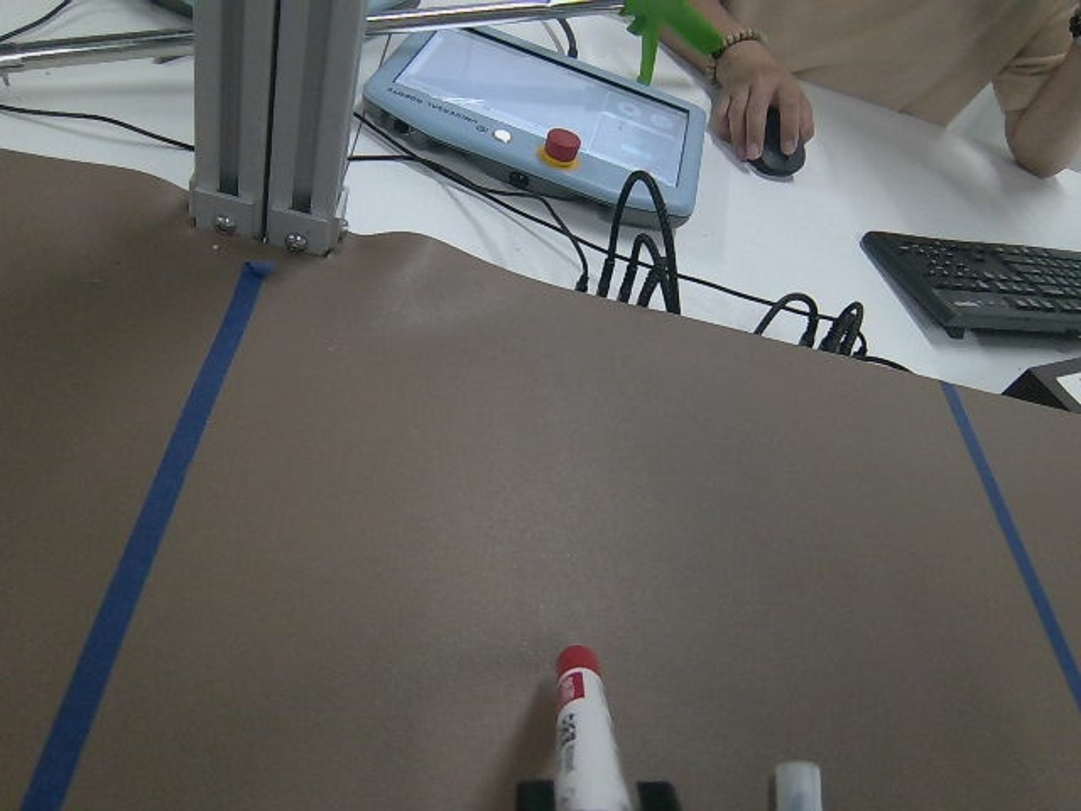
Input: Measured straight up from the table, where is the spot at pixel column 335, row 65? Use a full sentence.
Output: The spot at pixel column 335, row 65 is 4.0 inches above the table.
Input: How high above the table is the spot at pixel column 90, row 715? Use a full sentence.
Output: The spot at pixel column 90, row 715 is 0.0 inches above the table.
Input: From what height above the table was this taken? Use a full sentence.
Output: The camera is 10.4 inches above the table.
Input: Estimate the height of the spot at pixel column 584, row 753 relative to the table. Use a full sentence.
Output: Measured up from the table, the spot at pixel column 584, row 753 is at 3.1 inches.
